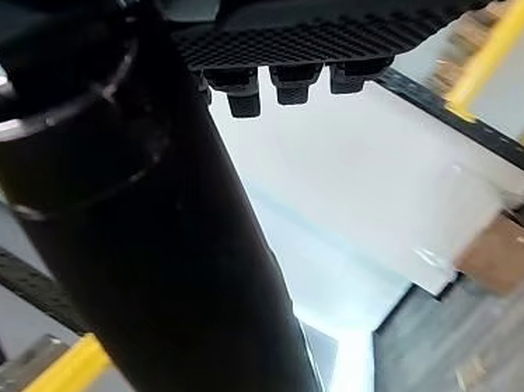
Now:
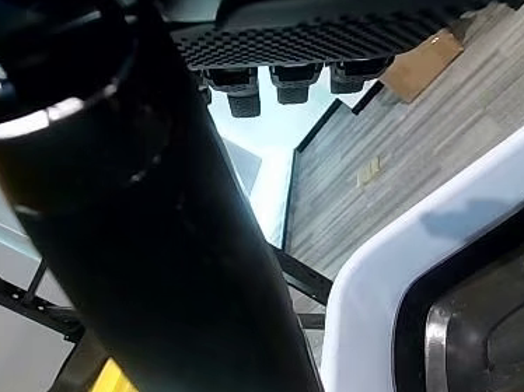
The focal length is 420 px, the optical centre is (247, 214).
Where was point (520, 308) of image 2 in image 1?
out of view
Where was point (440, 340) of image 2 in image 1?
out of view
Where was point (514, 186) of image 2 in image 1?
out of view
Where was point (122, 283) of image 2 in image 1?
on the gripper
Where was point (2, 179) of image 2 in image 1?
on the gripper
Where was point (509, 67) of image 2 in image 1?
out of view
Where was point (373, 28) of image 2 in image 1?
on the gripper
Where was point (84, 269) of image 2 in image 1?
on the gripper
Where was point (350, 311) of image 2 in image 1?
out of view
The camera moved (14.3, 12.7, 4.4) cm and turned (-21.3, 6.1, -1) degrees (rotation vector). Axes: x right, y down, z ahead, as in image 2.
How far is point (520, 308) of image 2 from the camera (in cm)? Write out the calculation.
Same point in image 1: out of view, so can't triangulate
Depth by eye ≈ 25.4 cm
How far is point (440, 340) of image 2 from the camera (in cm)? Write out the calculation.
Same point in image 1: out of view, so can't triangulate
Depth by eye ≈ 29.8 cm
